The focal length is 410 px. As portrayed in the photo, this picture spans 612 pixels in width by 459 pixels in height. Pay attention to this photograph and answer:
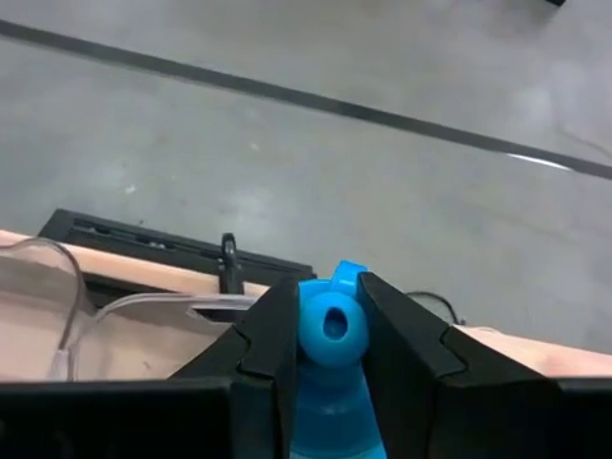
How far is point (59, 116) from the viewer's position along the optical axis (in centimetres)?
138.7

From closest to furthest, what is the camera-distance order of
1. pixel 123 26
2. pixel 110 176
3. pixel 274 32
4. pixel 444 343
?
pixel 444 343 → pixel 110 176 → pixel 123 26 → pixel 274 32

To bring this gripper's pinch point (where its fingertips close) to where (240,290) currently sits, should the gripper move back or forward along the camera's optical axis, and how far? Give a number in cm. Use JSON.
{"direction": "forward", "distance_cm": 16.7}

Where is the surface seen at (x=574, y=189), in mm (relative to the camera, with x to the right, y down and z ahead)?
(1072, -161, 1668)

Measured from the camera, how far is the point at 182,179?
136.1cm

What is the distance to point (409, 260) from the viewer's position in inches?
54.17

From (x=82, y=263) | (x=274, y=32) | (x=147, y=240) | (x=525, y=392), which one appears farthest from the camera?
(x=274, y=32)

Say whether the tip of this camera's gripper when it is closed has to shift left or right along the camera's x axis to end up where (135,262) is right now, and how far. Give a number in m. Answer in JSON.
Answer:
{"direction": "left", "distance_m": 0.134}

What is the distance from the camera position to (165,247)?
2.120 ft

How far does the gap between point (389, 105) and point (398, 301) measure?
1.728 metres

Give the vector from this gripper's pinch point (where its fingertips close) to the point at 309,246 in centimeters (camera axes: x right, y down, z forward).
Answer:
(0.1, 3.7, 122.0)

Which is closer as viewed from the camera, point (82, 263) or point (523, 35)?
point (82, 263)

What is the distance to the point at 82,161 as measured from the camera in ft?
4.338

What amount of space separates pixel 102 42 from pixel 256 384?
6.149 feet

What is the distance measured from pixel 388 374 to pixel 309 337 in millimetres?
19

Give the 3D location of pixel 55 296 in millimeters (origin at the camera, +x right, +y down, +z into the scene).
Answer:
(-177, 47, 288)

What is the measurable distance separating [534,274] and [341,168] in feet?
2.505

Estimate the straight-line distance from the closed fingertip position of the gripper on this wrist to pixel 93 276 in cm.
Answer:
23.9

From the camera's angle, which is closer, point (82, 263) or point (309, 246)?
point (82, 263)

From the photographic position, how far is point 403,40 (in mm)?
1921

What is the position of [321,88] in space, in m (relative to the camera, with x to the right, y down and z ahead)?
(0.063, -0.571, 1.676)

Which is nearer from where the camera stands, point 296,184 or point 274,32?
point 296,184

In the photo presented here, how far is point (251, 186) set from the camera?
1397 millimetres

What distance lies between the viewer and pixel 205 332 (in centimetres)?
29.3

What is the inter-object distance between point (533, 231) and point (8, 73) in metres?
1.979

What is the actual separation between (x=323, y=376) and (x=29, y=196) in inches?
56.00

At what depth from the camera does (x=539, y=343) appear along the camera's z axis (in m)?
0.341
